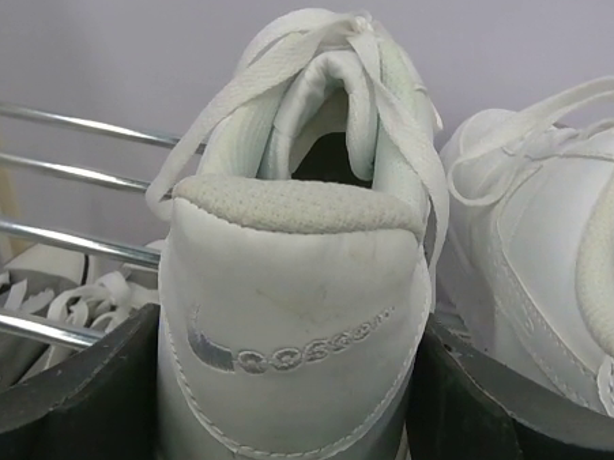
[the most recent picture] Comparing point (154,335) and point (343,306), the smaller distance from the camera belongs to point (343,306).
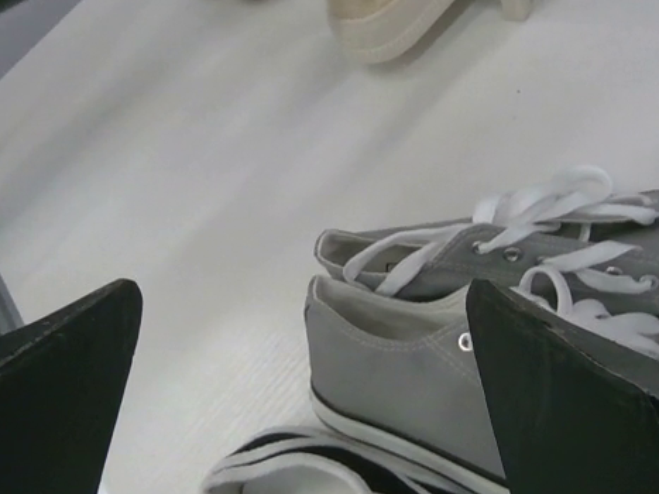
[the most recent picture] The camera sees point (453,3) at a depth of 48.4 cm.
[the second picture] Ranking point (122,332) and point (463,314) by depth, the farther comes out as point (463,314).
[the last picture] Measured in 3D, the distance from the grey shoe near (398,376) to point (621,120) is 23.7 cm.
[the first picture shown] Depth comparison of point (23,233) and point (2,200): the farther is point (2,200).
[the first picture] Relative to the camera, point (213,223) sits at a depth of 8.7 cm.
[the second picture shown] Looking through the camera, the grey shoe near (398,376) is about 28.8 cm away.
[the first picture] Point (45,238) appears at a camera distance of 27.4 cm.
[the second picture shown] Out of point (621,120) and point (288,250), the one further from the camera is point (288,250).
